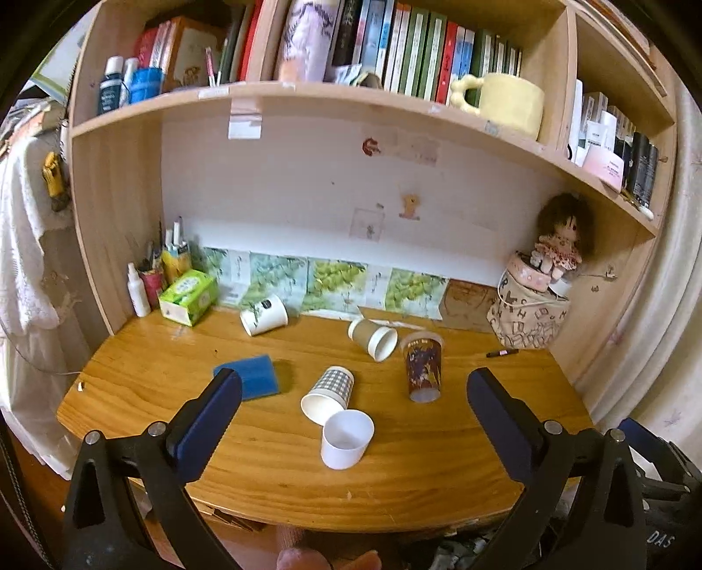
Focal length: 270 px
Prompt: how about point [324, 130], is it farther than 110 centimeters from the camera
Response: no

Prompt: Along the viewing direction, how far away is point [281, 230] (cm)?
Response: It's about 61.3 centimeters away.

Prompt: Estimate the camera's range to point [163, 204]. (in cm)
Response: Around 56.1 centimeters.

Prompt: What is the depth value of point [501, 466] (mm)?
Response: Roughly 331 millimeters from the viewpoint.

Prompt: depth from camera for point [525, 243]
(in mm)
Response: Approximately 607 millimeters.

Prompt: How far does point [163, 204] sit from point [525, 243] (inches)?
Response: Roughly 38.4 inches in a straight line.

